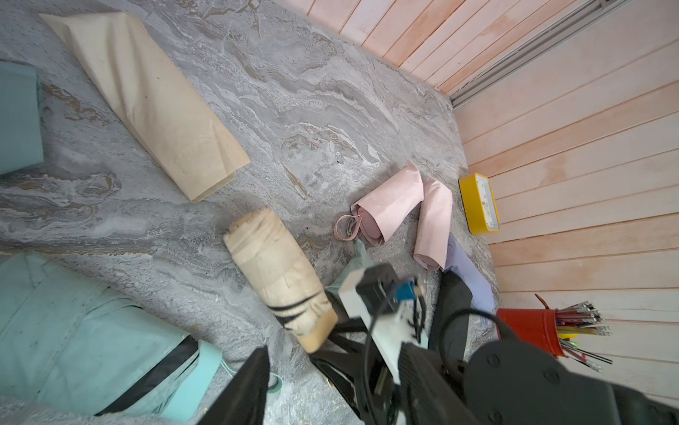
The image puts the surface at <471, 184> at a depth of 61.3 centimetres.
The estimated depth of the surface at <549, 110> from the camera is 63.2 centimetres.
In terms of distance to the camera, between the surface at <561, 253> and the surface at <307, 274> the larger belongs to the surface at <561, 253>.
In this image, the depth of the surface at <253, 176> is roughly 29.1 centimetres.
The nearer to the camera, of the surface at <394, 19> and the surface at <559, 206>, is the surface at <394, 19>.
The distance of the surface at <307, 274> from the surface at <561, 253> is about 71.1 centimetres.
